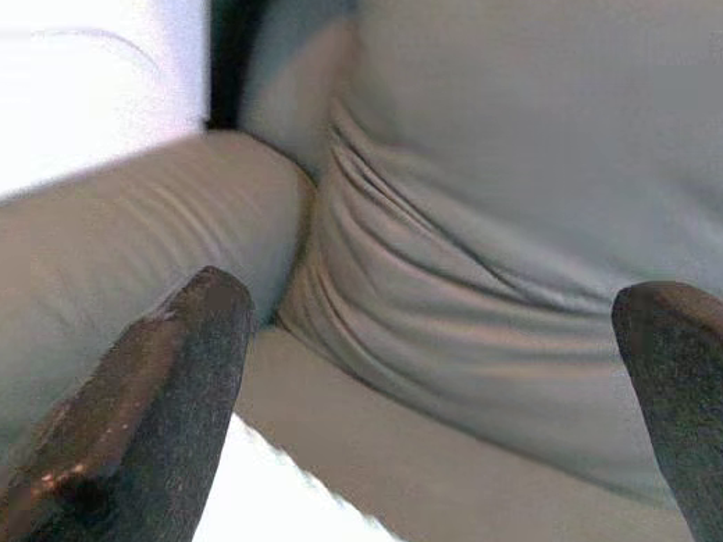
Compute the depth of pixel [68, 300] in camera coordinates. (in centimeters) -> 46.2cm
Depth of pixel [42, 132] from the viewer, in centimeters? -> 49.6cm
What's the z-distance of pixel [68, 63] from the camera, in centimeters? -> 49.8cm
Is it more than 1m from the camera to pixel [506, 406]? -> No
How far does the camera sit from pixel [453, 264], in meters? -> 0.549m
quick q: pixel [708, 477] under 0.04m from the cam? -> No
